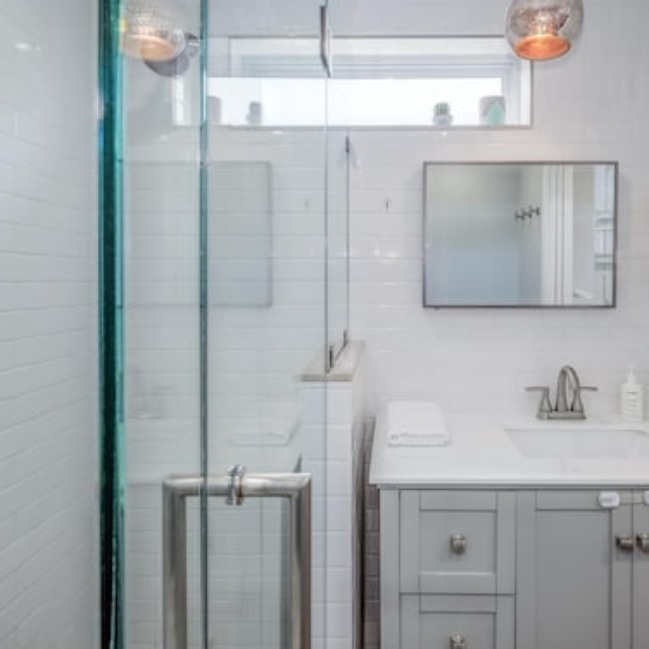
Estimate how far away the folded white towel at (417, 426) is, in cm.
168.2
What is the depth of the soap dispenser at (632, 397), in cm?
197.4
